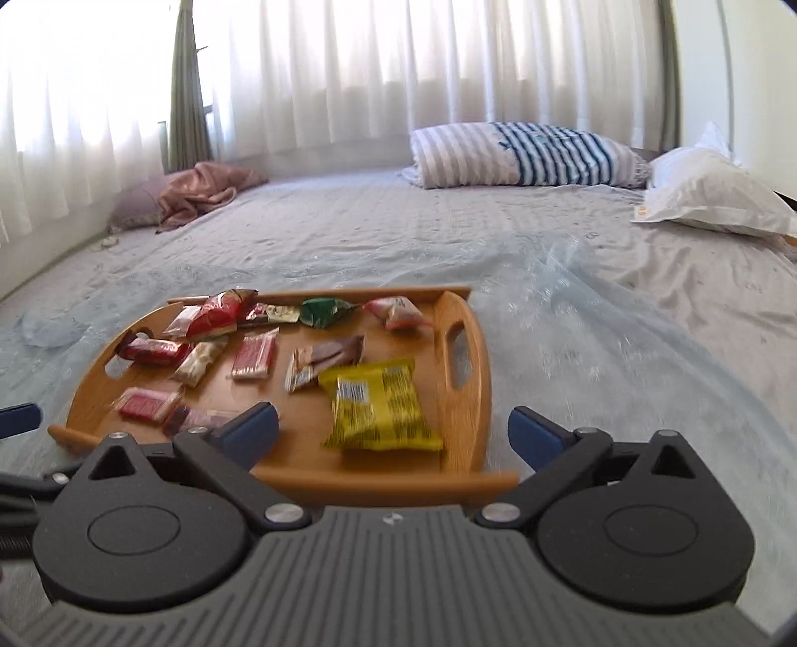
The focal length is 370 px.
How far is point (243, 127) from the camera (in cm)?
149.3
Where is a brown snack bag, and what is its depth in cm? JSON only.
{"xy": [308, 360], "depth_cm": 30.4}
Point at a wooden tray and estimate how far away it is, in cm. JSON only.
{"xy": [314, 475], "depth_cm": 19.2}
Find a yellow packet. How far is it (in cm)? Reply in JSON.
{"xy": [374, 398], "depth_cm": 24.7}
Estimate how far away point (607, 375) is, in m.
0.269
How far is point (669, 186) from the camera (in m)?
0.744
